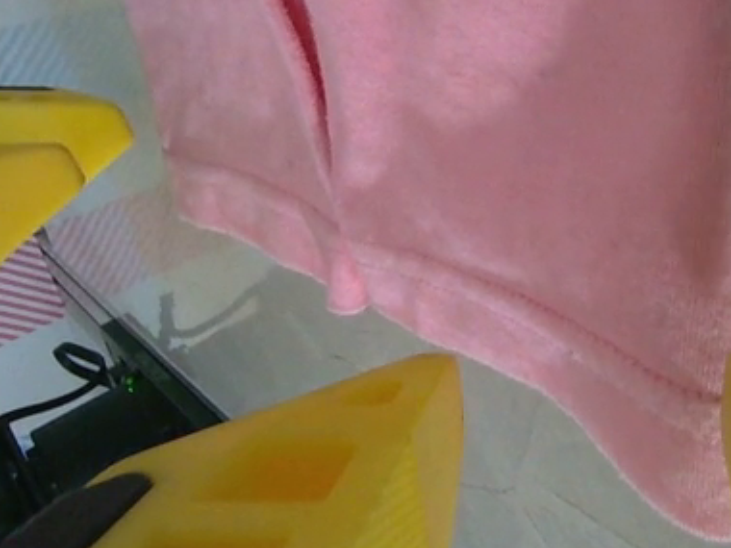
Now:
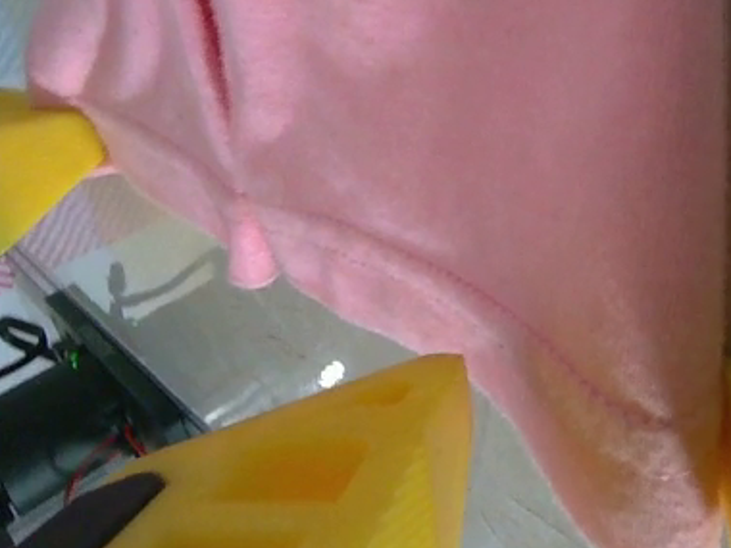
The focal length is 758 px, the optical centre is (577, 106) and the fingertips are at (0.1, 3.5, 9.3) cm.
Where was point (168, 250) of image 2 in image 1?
[219, 282]
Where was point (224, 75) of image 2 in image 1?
[328, 132]
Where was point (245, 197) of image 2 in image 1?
[342, 234]
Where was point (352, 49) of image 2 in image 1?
[444, 112]
